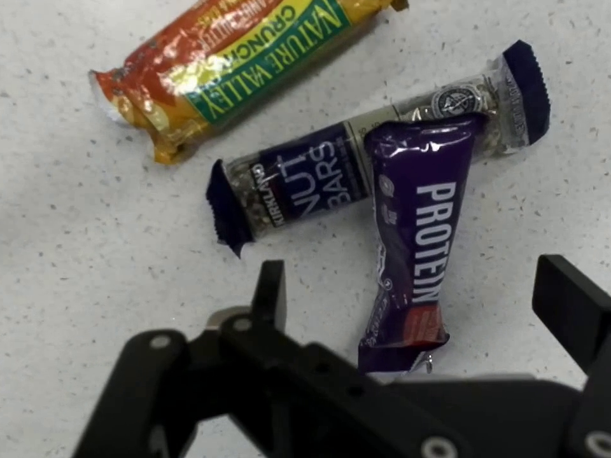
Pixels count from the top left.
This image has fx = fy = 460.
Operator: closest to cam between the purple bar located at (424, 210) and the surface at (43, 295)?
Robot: the purple bar located at (424, 210)
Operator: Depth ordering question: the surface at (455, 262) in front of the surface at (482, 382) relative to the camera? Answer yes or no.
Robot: no
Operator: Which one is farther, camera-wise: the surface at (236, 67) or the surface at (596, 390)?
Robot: the surface at (236, 67)
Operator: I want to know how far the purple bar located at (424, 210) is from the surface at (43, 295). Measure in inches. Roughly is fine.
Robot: 8 in
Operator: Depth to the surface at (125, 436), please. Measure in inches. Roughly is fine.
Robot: 3 in
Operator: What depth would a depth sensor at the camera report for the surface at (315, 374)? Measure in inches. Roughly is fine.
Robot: 3 in
